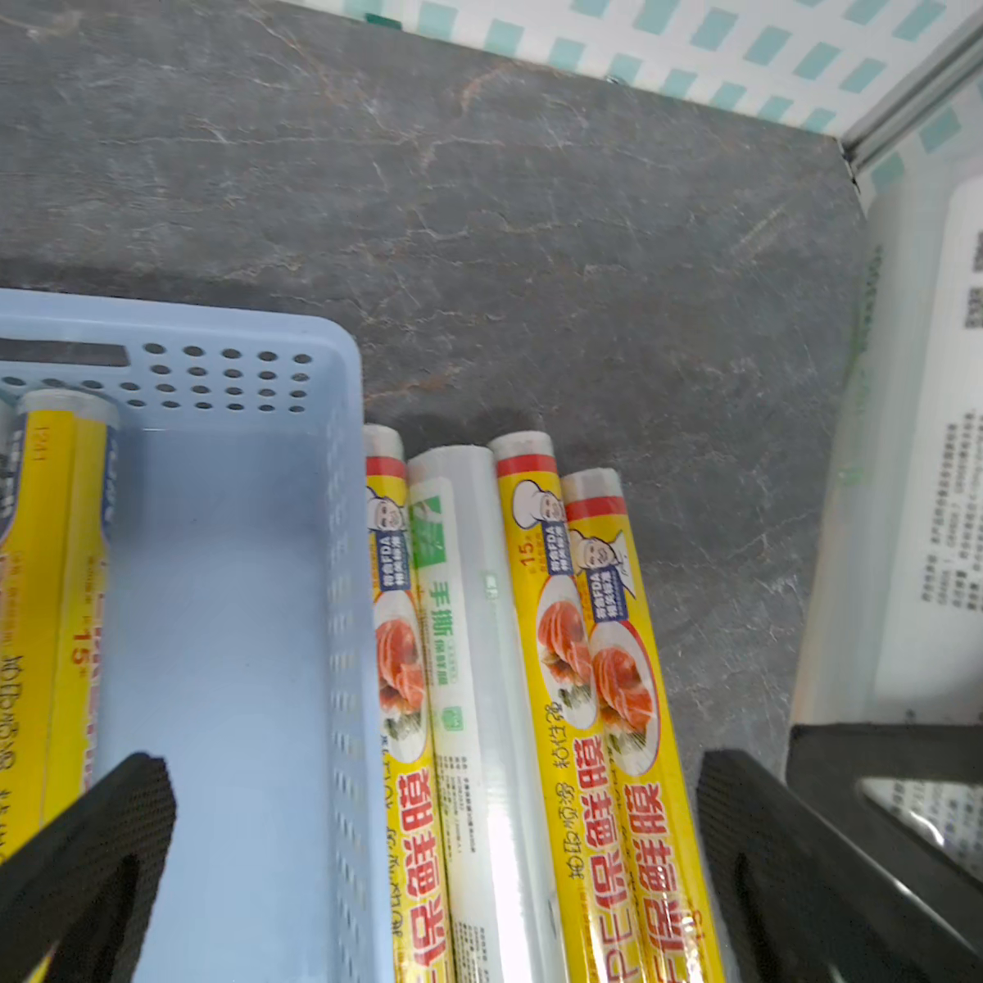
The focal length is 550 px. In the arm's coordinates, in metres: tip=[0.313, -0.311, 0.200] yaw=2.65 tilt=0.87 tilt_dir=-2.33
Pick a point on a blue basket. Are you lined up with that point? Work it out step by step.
Blue basket: at (236, 632)
Spot straight below the gripper: (310, 730)
Offset right in the image ≈ -0.038 m
Offset up in the image ≈ 0.041 m
Image right, in the arm's axes = (cos(yaw), sin(yaw)) = (cos(2.65), sin(2.65)) = (-0.882, 0.472)
Image up, in the arm's axes = (-sin(yaw), cos(yaw)) = (-0.472, -0.882)
Move = offset right · image right + offset up · image up = -0.038 · (-0.882, 0.472) + 0.041 · (-0.472, -0.882) = (0.014, -0.054) m
Target = tip + move = (0.313, -0.311) + (0.014, -0.054) = (0.327, -0.365) m
Length of the move = √(0.014² + (-0.054)²) = 0.056 m
Lined up (within 0.02 m)? 0.056 ≥ 0.02, so no
